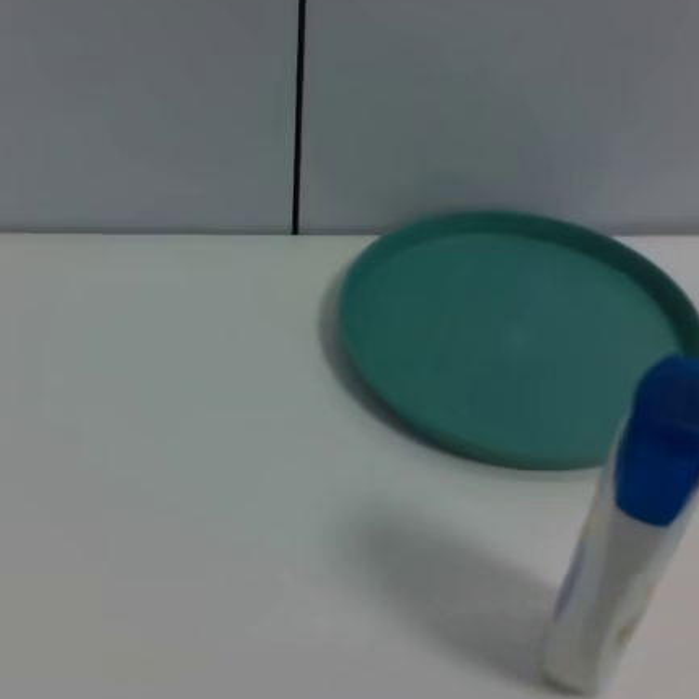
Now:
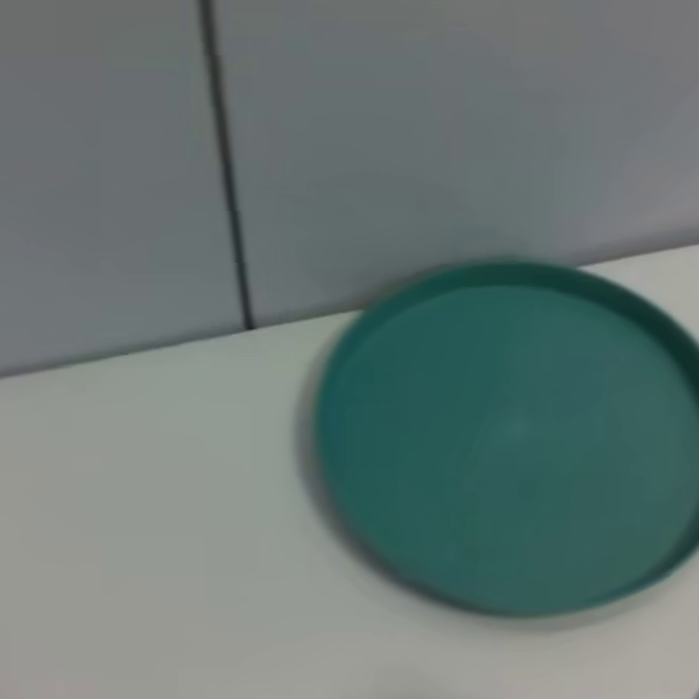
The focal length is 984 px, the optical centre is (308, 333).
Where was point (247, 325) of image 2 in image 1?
[294, 230]
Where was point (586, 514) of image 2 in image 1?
[564, 396]
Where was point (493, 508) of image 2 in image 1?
[484, 379]
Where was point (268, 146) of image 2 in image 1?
[340, 57]
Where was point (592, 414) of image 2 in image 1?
[582, 331]
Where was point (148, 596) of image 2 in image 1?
[176, 393]
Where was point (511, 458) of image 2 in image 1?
[505, 349]
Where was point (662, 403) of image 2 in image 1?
[644, 334]
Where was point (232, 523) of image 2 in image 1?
[256, 358]
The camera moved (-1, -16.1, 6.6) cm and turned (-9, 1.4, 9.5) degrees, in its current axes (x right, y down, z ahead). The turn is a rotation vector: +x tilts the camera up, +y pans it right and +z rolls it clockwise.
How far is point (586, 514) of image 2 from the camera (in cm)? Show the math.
Match in image 1: (564, 396)
Lens distortion: small
With the camera's turn undone = (564, 396) rotated by (9, -1.4, -9.5) degrees = (534, 201)
Shift in y = 201 - 514 = -313 px
Pixels from centre = 201 - 333 = -132 px
Depth = (focal length × move down - pixels from centre × move ahead) / shift = (984 × (-16.1) - (-132) × 6.6) / (-313) = (-15842.4 - (-871.2)) / (-313) = -14971.2 / (-313) = 47.8 cm
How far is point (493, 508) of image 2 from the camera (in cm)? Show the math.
Match in image 1: (484, 379)
Lens distortion: small
With the camera's turn undone = (484, 379) rotated by (9, -1.4, -9.5) degrees = (453, 197)
Shift in y = 197 - 508 = -311 px
Pixels from centre = 197 - 333 = -136 px
Depth = (focal length × move down - pixels from centre × move ahead) / shift = (984 × (-16.1) - (-136) × 6.6) / (-311) = (-15842.4 - (-897.6)) / (-311) = -14944.8 / (-311) = 48.1 cm
